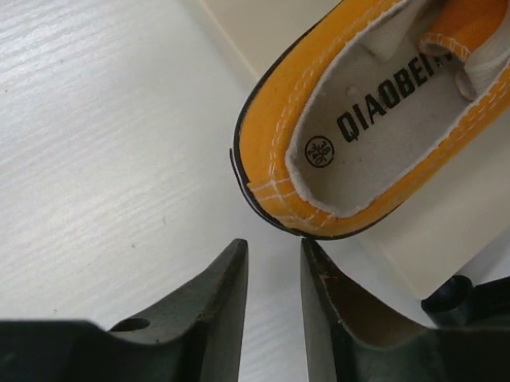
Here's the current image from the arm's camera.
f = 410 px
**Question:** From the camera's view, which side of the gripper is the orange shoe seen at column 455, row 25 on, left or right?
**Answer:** Right.

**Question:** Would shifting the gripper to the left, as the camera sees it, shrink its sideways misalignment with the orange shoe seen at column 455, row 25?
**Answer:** No.

